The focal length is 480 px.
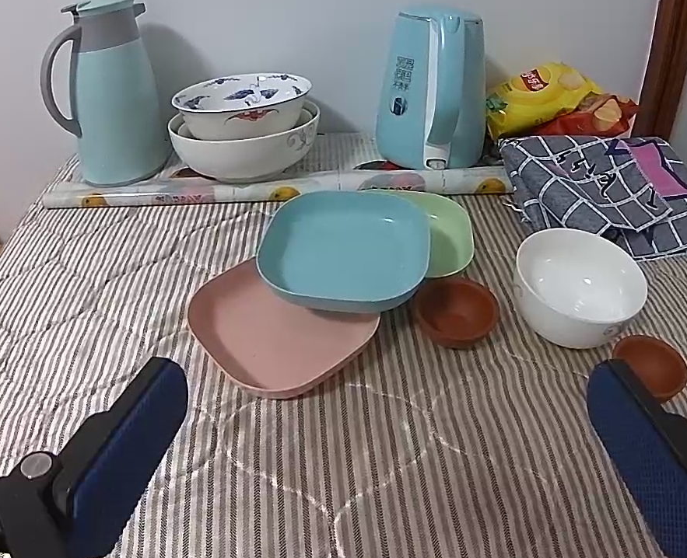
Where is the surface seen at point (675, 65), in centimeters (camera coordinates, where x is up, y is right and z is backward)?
(34.7, 55.4, -59.6)

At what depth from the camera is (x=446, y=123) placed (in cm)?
49.8

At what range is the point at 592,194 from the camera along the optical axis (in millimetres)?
488

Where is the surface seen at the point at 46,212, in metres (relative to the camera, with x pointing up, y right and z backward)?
(0.075, -0.393, -0.535)

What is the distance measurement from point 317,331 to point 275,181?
225mm

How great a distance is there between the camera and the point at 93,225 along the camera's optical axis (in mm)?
516

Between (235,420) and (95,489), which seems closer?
(95,489)

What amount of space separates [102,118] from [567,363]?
0.580m

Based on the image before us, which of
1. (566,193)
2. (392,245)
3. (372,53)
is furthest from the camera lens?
(372,53)

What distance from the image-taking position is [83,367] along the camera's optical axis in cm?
36.5

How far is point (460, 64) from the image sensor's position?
45.5 centimetres

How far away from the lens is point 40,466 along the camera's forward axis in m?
0.071

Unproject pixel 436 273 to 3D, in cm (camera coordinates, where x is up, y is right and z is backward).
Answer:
(0.4, 8.9, -45.4)

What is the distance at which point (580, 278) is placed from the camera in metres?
0.407

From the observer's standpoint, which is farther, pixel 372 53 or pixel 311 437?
pixel 372 53

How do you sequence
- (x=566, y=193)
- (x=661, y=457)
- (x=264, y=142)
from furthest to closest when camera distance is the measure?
(x=264, y=142) > (x=566, y=193) > (x=661, y=457)

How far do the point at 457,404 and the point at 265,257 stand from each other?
0.638ft

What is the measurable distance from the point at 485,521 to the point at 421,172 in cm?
39.4

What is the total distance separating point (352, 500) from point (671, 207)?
19.67 inches

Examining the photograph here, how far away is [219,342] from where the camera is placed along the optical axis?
38.8cm

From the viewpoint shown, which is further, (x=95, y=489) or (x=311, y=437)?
(x=311, y=437)

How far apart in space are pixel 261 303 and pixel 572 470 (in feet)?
0.944

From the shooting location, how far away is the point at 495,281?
0.446 meters
